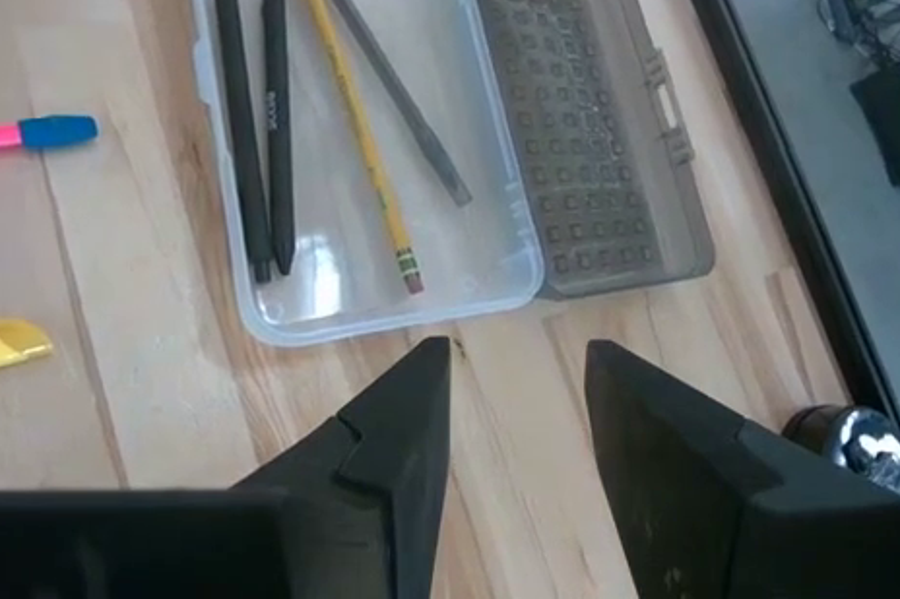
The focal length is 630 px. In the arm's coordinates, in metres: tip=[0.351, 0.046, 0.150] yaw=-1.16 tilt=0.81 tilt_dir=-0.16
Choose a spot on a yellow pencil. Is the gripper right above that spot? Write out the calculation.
Yellow pencil: at (406, 256)
Going straight down, the gripper lands at: (279, 407)
Error right in the image: about 0.049 m
Error up in the image: about 0.067 m
Image right, in the arm's axes = (cos(yaw), sin(yaw)) = (cos(-1.16), sin(-1.16)) = (0.399, -0.917)
Image up, in the arm's axes = (-sin(yaw), cos(yaw)) = (0.917, 0.399)
Move = error right * image right + error up * image up = 0.049 * (0.399, -0.917) + 0.067 * (0.917, 0.399) = (0.081, -0.018) m
New position = tip + move = (0.351, 0.046) + (0.081, -0.018) = (0.432, 0.028) m
Length of the move = sqrt(0.081^2 + (-0.018)^2) = 0.083 m
Lined up (within 0.02 m)? 0.083 >= 0.02, so no
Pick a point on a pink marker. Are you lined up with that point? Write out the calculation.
Pink marker: at (47, 132)
Going straight down, the gripper lands at: (279, 407)
Error right in the image: about -0.095 m
Error up in the image: about 0.094 m
Image right, in the arm's axes = (cos(yaw), sin(yaw)) = (cos(-1.16), sin(-1.16)) = (0.399, -0.917)
Image up, in the arm's axes = (-sin(yaw), cos(yaw)) = (0.917, 0.399)
Move = error right * image right + error up * image up = -0.095 * (0.399, -0.917) + 0.094 * (0.917, 0.399) = (0.048, 0.125) m
New position = tip + move = (0.351, 0.046) + (0.048, 0.125) = (0.399, 0.171) m
Length of the move = sqrt(0.048^2 + 0.125^2) = 0.134 m
Lined up (within 0.02 m)? 0.134 >= 0.02, so no
